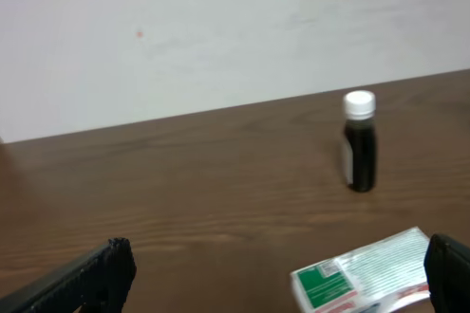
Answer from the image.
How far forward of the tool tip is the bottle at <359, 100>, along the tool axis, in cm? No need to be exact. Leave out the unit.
23

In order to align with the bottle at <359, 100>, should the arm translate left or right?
right

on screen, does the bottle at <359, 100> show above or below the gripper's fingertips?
above

